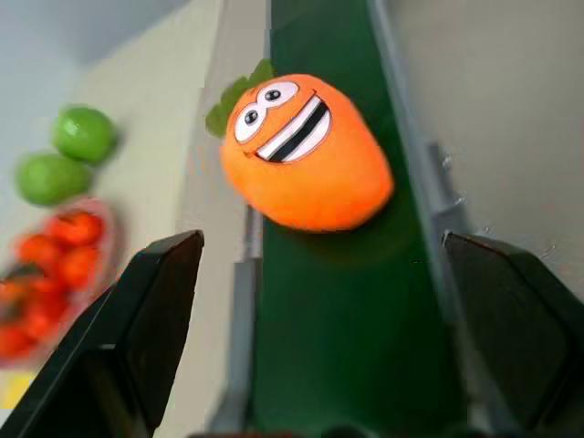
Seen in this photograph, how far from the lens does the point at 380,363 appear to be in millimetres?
130

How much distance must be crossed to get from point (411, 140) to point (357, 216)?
49mm

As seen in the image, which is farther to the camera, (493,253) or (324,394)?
(324,394)

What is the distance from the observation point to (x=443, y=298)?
0.128 meters

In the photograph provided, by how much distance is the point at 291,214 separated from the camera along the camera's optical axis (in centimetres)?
15.2

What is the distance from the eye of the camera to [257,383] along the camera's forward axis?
0.149 m

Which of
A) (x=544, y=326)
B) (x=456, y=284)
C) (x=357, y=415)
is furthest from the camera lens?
(x=357, y=415)

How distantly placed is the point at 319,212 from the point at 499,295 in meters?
0.080

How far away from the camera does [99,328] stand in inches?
2.35

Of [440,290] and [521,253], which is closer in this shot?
[521,253]

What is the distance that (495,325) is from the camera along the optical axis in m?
0.077

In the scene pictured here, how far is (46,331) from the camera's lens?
316mm

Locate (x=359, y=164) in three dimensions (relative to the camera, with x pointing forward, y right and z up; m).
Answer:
(0.142, 0.027, 0.022)

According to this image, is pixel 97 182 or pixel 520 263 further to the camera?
pixel 97 182

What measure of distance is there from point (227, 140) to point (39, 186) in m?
0.365

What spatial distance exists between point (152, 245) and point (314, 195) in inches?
2.95

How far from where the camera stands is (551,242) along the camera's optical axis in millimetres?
176

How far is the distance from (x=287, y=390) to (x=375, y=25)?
0.211 meters

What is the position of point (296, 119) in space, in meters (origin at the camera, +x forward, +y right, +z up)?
(0.149, 0.002, 0.041)

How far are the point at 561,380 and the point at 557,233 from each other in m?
0.146

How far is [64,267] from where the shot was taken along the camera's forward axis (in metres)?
0.334

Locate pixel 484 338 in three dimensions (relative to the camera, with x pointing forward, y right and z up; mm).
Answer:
(81, 44, -27)

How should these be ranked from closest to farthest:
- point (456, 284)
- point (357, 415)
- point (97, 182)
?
1. point (456, 284)
2. point (357, 415)
3. point (97, 182)
